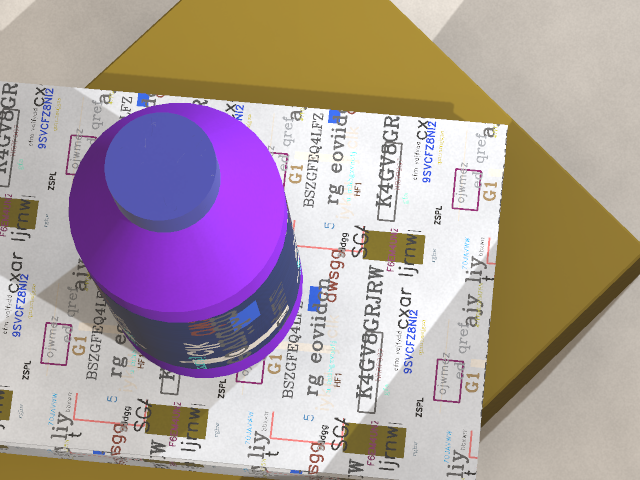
viewer distance to the bottle near (188, 238) ... 70.8cm
the bottle near (188, 238) distance from the point at (493, 400) ... 16.4cm
depth to the point at (173, 333) ... 75.4cm
straight-line distance the point at (616, 169) to the point at (363, 196) ... 10.2cm
